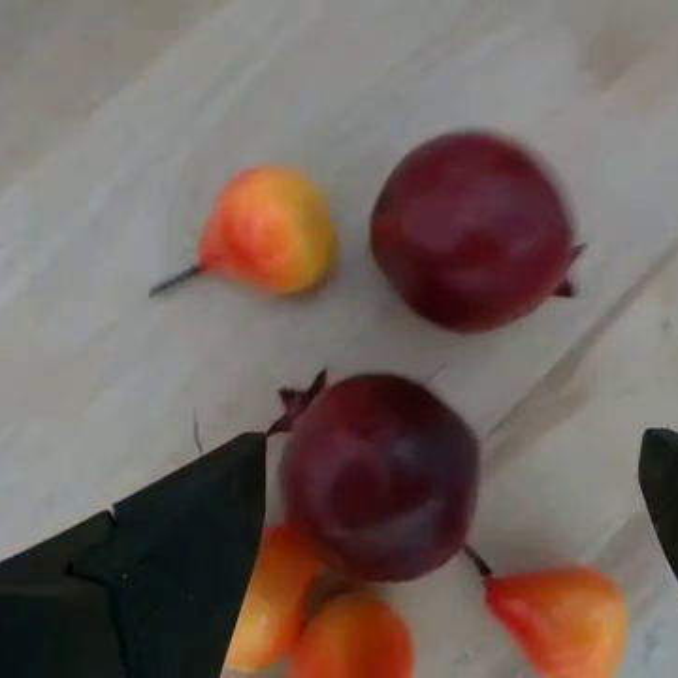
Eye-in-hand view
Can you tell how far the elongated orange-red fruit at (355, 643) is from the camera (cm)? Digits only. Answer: 14.3
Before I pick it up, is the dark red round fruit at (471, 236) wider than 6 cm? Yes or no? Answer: no
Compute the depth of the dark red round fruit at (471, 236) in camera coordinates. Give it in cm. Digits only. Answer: 13.0
